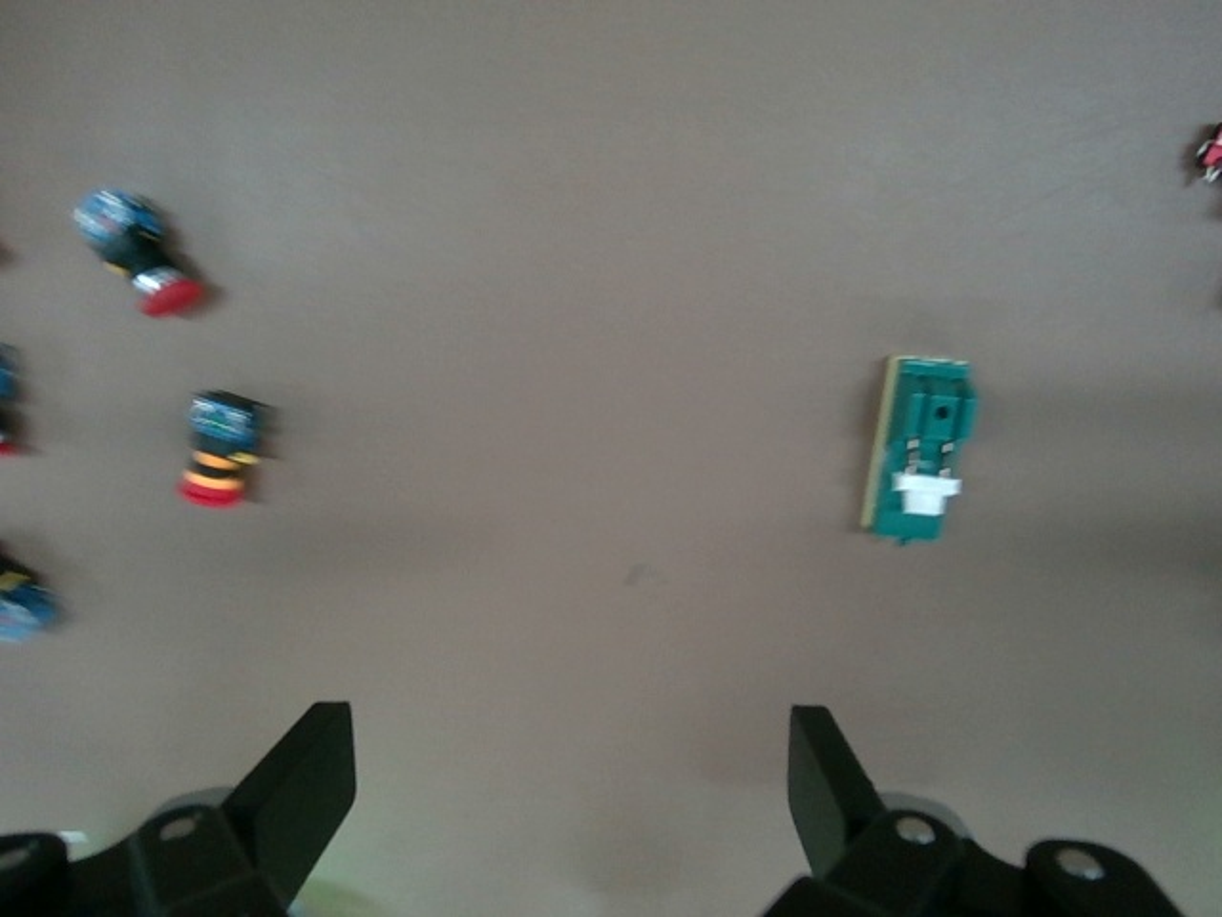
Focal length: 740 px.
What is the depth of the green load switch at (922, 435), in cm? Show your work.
True span ~ 12.3 cm
Edge pixels: (904, 542), (936, 359)
Span in the image = sqrt((936 - 904)**2 + (542 - 359)**2) = 186 px
Distance from the camera = focal length * true span / span in the image = 740 * 12.3 / 186 = 48.9 cm
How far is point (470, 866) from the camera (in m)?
0.61
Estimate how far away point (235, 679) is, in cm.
57.2
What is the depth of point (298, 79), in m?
0.47
